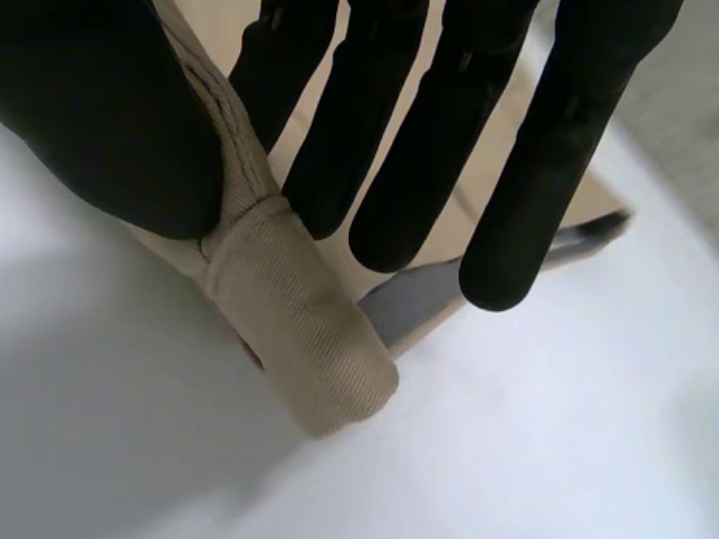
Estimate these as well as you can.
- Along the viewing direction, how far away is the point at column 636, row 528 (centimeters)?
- Approximately 25.7 centimeters.
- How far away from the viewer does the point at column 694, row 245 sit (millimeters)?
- Its depth is about 600 millimeters.
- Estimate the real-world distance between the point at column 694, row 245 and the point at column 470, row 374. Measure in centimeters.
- The distance is about 44.9 centimeters.
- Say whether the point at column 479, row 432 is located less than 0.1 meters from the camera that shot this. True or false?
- False.
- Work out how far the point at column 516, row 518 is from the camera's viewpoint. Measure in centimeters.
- The point at column 516, row 518 sits about 21.7 centimeters away.
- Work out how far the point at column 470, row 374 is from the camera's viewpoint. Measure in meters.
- Estimated at 0.247 meters.
